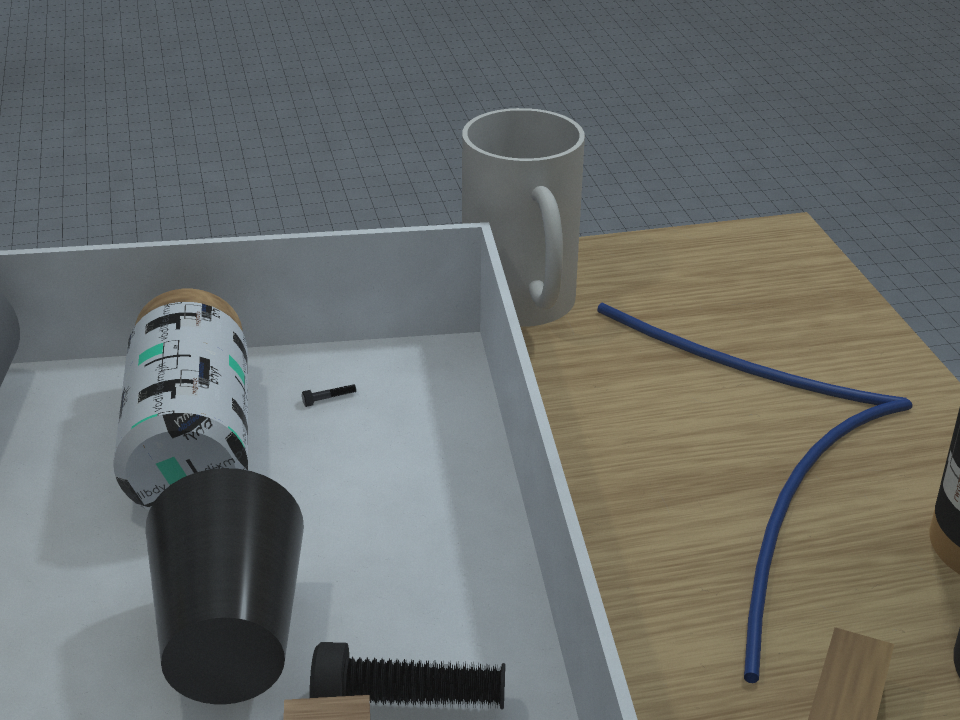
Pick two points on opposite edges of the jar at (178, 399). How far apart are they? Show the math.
Physical size ≈ 6.2 cm
Edges: (121, 399), (247, 399)
Apparent size = 247 − 121 = 126 px
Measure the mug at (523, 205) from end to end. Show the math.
Physical size ≈ 13.3 cm
Edges: (523, 108), (523, 326)
Apparent size = 326 − 108 = 218 px
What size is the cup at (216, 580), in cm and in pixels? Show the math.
Physical size ≈ 10.2 cm
Edges: (199, 701), (233, 468)
Apparent size = √((233 − 199)² + (701 − 468)²) = 235 px
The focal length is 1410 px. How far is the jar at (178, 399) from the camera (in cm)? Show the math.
Distance from the camera = focal length × physical size / apparent size = 1410 × 6.2 / 126 = 69.4 cm
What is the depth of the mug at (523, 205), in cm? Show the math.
Distance from the camera = focal length × physical size / apparent size = 1410 × 13.3 / 218 = 86.0 cm
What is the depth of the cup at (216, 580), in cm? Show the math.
Distance from the camera = focal length × physical size / apparent size = 1410 × 10.2 / 235 = 61.2 cm
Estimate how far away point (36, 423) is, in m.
0.773
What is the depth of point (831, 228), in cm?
228.8
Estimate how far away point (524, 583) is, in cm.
67.2
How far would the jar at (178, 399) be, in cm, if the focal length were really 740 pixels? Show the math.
Distance from the camera = focal length × physical size / apparent size = 740 × 6.2 / 126 = 36.4 cm
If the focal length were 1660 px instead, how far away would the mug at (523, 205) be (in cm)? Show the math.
Distance from the camera = focal length × physical size / apparent size = 1660 × 13.3 / 218 = 101.3 cm
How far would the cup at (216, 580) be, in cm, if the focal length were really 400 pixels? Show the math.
Distance from the camera = focal length × physical size / apparent size = 400 × 10.2 / 235 = 17.4 cm
